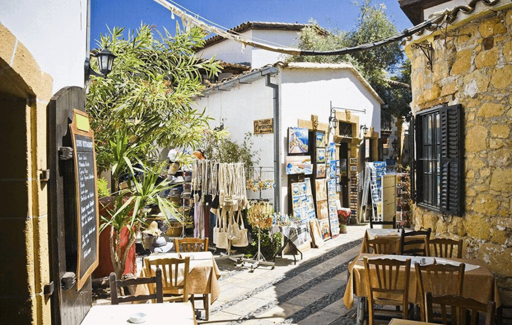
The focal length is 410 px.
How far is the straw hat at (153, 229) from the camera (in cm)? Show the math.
Opposite edges: (155, 221), (144, 232)
Physical size ≈ 24.2 cm
Size in pixels = sqrt((155 - 144)^2 + (232 - 221)^2) = 16 px
Depth = focal length * physical size / size in pixels = 410 * 24.2 / 16 = 620.1 cm
